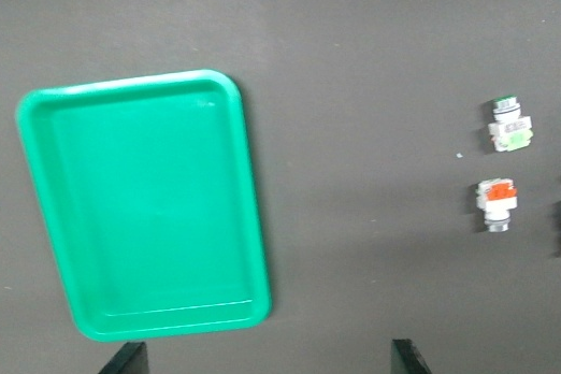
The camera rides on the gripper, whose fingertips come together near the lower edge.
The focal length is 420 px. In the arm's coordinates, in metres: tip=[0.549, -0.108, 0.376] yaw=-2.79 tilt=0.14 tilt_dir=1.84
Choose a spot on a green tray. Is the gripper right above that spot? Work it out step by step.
Green tray: pixel (138, 160)
Spot straight below the gripper: (293, 191)
Error right in the picture ≈ -0.194 m
Error up in the picture ≈ 0.043 m
Picture right, in the arm's axes = (cos(yaw), sin(yaw)) = (cos(-2.79), sin(-2.79)) = (-0.939, -0.344)
Picture up, in the arm's axes = (-sin(yaw), cos(yaw)) = (0.344, -0.939)
Move = error right * picture right + error up * picture up = -0.194 * (-0.939, -0.344) + 0.043 * (0.344, -0.939) = (0.197, 0.026) m
Goal = tip + move = (0.549, -0.108) + (0.197, 0.026) = (0.746, -0.082) m
Length of the move = sqrt(0.197^2 + 0.026^2) = 0.199 m
Lined up (within 0.02 m)? 0.199 >= 0.02, so no
